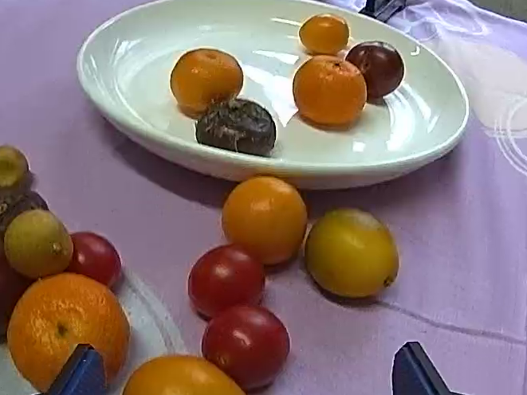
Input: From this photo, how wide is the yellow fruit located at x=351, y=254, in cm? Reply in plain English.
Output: Width-wise, the yellow fruit located at x=351, y=254 comes in at 3.9 cm.
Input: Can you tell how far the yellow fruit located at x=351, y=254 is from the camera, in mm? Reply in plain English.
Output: In this image, the depth of the yellow fruit located at x=351, y=254 is roughly 196 mm.
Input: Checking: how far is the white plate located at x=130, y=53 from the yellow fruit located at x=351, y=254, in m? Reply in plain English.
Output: The distance of the white plate located at x=130, y=53 from the yellow fruit located at x=351, y=254 is about 0.229 m.
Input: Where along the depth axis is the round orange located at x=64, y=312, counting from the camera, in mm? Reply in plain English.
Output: The camera is separated from the round orange located at x=64, y=312 by 153 mm.
